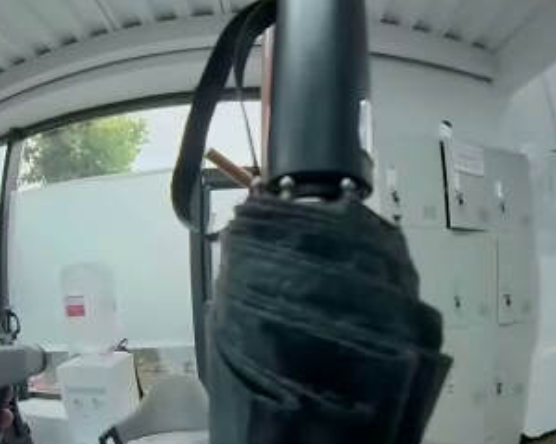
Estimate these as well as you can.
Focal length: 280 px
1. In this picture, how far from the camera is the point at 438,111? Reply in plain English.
I'd estimate 1.77 m.
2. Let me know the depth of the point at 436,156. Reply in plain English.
Around 1.18 m.
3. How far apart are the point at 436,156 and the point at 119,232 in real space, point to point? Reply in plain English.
That's roughly 1.94 m.
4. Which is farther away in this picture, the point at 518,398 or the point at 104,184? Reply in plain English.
The point at 104,184 is further away.
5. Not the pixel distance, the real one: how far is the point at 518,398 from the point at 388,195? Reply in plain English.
The distance is about 1.29 m.
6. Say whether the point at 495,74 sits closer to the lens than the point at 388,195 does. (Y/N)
N
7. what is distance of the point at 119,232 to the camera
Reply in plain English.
That's 1.84 m.
